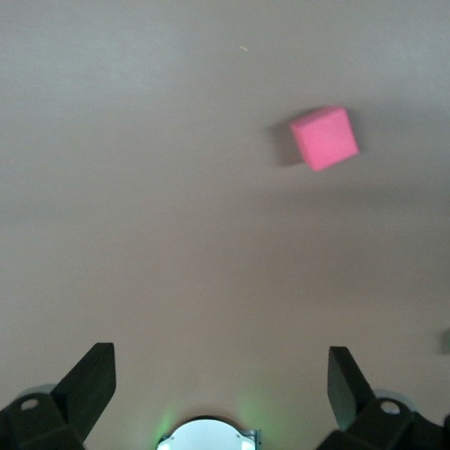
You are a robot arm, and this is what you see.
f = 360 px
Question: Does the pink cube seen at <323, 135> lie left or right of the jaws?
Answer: right

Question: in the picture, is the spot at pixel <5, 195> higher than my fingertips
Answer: yes

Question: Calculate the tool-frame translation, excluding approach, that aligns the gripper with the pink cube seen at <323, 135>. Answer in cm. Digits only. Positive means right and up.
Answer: 10.7, 15.2

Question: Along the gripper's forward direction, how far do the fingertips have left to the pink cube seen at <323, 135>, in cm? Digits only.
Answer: 29.6

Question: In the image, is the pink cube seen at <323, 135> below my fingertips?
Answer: no

